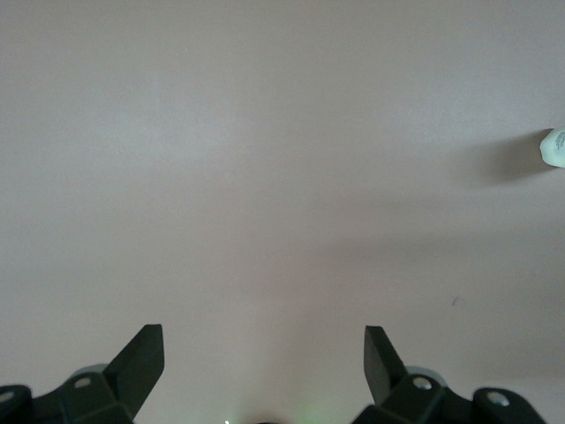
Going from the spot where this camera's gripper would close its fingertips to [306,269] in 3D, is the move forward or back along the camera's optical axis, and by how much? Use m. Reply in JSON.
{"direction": "forward", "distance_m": 0.484}

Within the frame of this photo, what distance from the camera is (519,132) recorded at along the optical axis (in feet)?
1.996

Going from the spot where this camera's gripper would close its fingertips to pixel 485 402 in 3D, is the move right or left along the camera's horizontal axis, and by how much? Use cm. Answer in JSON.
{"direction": "right", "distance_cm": 6.6}

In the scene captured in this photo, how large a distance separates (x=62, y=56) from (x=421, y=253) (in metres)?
0.731

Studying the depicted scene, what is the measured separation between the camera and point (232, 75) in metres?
0.591

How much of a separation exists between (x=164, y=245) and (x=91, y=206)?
151 millimetres

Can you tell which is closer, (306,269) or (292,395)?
(306,269)

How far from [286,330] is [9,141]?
61.6 centimetres

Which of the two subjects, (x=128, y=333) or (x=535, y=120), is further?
(x=128, y=333)

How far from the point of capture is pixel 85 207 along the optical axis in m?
0.628

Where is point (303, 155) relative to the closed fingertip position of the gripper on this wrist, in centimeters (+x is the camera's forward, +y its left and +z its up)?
(45.0, -4.3, 17.1)

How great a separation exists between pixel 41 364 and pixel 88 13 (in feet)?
2.186

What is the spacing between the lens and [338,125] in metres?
0.607

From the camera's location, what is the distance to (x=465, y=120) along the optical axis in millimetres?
605

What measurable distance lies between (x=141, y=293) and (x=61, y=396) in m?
0.601

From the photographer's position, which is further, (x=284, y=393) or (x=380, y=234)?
(x=284, y=393)

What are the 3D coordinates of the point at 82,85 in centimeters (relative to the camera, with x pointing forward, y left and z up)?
(59.3, 35.5, 22.8)

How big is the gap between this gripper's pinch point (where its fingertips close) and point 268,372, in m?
0.578

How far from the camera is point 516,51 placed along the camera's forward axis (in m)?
0.586

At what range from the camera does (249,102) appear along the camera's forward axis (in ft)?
1.964

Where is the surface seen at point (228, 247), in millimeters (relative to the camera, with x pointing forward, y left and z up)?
(641, 107, -60)

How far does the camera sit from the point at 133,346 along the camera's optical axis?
0.418ft

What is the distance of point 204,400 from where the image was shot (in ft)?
2.276

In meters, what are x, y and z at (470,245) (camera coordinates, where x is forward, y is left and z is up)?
(0.642, -0.351, -0.055)

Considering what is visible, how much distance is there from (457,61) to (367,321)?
50.1 cm

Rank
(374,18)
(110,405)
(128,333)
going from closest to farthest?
(110,405)
(374,18)
(128,333)

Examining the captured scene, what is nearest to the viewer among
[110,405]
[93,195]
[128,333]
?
[110,405]
